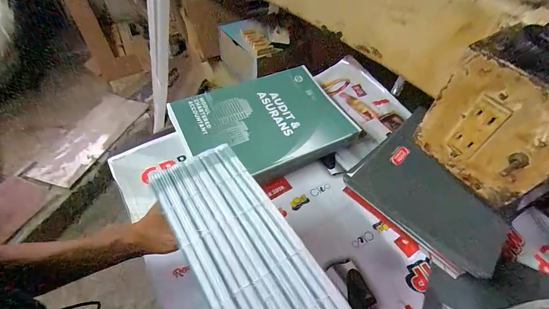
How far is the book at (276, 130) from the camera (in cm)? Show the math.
Endpoints: (187, 150), (340, 106)
True size ≈ 31.5 cm
Size in pixels = √((340 − 187)² + (150 − 106)²) = 159 px
Focal length ≈ 280 px
Depth = focal length × true size / size in pixels = 280 × 31.5 / 159 = 55.5 cm
